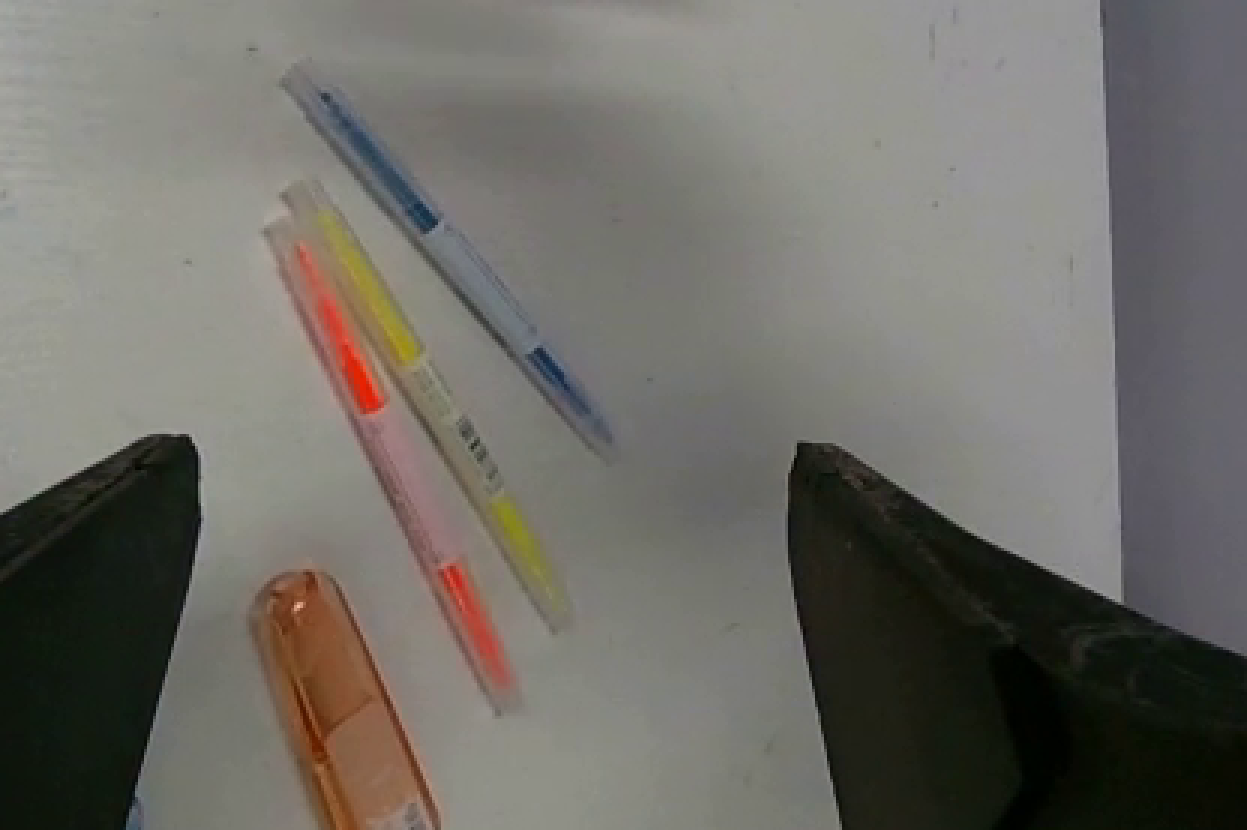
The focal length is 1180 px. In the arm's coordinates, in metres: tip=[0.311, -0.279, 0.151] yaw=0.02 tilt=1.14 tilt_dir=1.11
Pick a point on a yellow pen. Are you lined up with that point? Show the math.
Yellow pen: pixel (361, 286)
Going straight down, the gripper lands at: (41, 437)
Offset right in the image ≈ 0.076 m
Offset up in the image ≈ 0.036 m
Image right, in the arm's axes = (cos(yaw), sin(yaw)) = (cos(0.02), sin(0.02)) = (1.000, 0.020)
Image up, in the arm's axes = (-sin(yaw), cos(yaw)) = (-0.020, 1.000)
Move = offset right × image right + offset up × image up = 0.076 × (1.000, 0.020) + 0.036 × (-0.020, 1.000) = (0.075, 0.038) m
Target = tip + move = (0.311, -0.279) + (0.075, 0.038) = (0.386, -0.241) m
Distance to move = √(0.075² + 0.038²) = 0.084 m
Lined up (within 0.02 m)? 0.084 ≥ 0.02, so no
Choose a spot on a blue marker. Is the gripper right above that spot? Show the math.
Blue marker: pixel (388, 181)
Going straight down, the gripper lands at: (41, 437)
Offset right in the image ≈ 0.083 m
Offset up in the image ≈ 0.064 m
Image right, in the arm's axes = (cos(yaw), sin(yaw)) = (cos(0.02), sin(0.02)) = (1.000, 0.020)
Image up, in the arm's axes = (-sin(yaw), cos(yaw)) = (-0.020, 1.000)
Move = offset right × image right + offset up × image up = 0.083 × (1.000, 0.020) + 0.064 × (-0.020, 1.000) = (0.082, 0.066) m
Target = tip + move = (0.311, -0.279) + (0.082, 0.066) = (0.393, -0.213) m
Distance to move = √(0.082² + 0.066²) = 0.105 m
Lined up (within 0.02 m)? 0.105 ≥ 0.02, so no
